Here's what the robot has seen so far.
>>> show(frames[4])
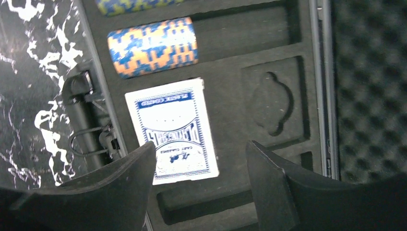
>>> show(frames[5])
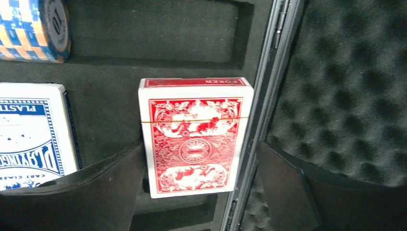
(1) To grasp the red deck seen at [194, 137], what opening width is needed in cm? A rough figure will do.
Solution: 7
